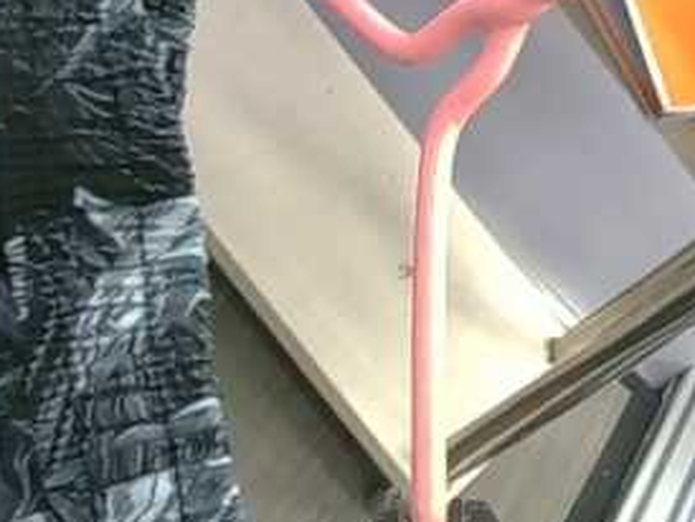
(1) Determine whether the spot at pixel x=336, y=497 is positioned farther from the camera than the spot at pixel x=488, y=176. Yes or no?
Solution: No
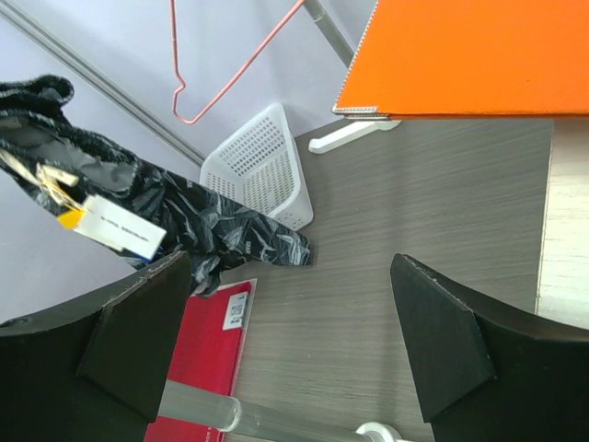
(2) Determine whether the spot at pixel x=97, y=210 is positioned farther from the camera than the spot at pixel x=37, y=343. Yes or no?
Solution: Yes
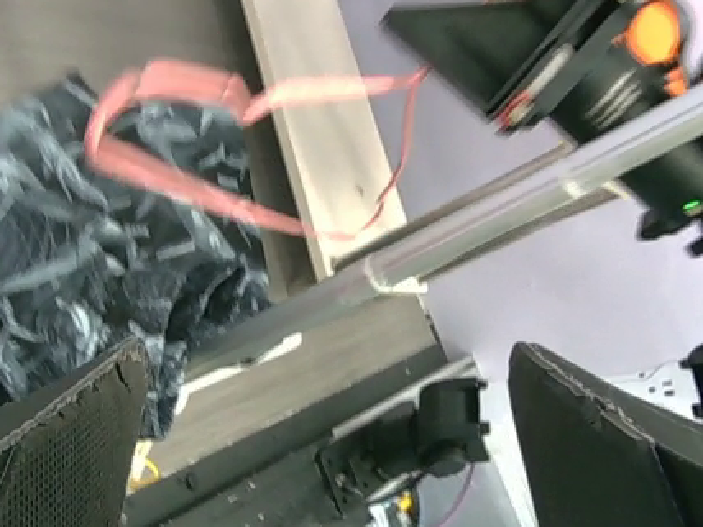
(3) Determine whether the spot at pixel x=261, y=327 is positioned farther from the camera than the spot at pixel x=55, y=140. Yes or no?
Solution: No
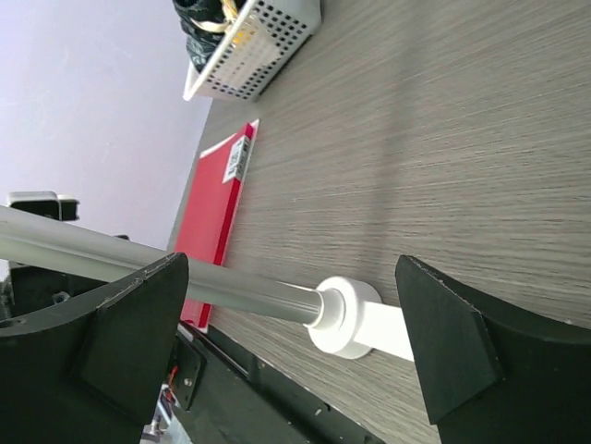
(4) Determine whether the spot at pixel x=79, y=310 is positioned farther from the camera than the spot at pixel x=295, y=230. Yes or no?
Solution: No
